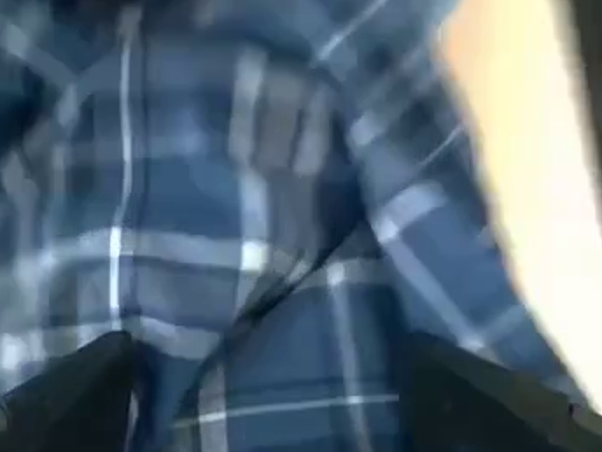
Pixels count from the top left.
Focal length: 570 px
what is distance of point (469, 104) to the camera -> 18.6 centimeters, roughly.
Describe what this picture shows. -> A close, blurry view of crumpled checked fabric lying on a pale surface, with dark gripper fingers at the bottom corners.
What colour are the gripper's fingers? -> The gripper's fingers are black.
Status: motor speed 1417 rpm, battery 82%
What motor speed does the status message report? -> The motor speed is 1417 rpm.
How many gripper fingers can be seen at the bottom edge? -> Two
